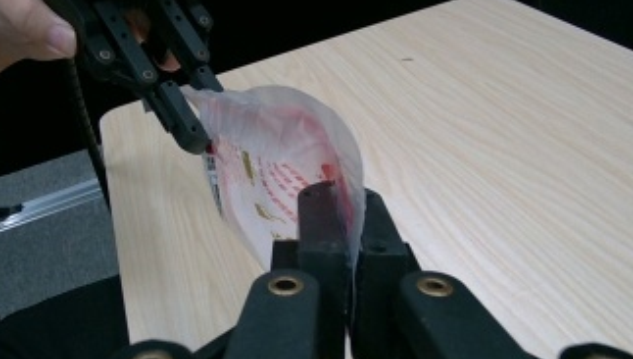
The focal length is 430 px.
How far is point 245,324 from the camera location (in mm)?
61

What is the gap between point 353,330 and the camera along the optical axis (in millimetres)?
82

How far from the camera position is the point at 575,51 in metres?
0.515

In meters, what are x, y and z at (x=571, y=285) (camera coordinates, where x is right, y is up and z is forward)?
(0.178, -0.074, 0.302)

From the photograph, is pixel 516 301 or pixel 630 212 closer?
pixel 516 301

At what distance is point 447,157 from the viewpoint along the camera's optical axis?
0.406 metres

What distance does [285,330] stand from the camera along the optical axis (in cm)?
6.1

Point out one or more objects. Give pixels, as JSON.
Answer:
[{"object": "bag", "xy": [287, 153]}]

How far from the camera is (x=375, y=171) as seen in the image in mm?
402

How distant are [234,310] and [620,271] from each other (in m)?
0.278

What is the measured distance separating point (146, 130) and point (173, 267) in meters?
0.209

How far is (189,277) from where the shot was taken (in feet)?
1.101

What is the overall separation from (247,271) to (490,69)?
368mm

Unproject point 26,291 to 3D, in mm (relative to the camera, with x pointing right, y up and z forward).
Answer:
(-763, -294, 1074)

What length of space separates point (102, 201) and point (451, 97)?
114.5 centimetres

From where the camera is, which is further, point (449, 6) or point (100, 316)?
point (449, 6)

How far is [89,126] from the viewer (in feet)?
1.358

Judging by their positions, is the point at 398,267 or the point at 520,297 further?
the point at 520,297
